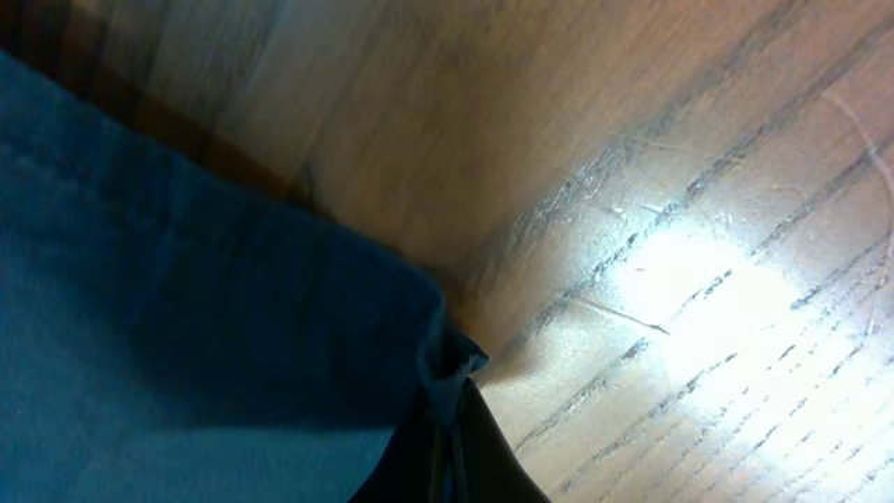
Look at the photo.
Prompt: Where do I need to move, side to side and up and down, to be pointing at the navy garment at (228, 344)? In cm, please. Don't use digits.
Response: Five centimetres left, one centimetre up.

Prompt: How far ahead, along the approach direction, is the navy garment from the gripper fingers? In cm, please. Don't use digits.
Response: One centimetre.

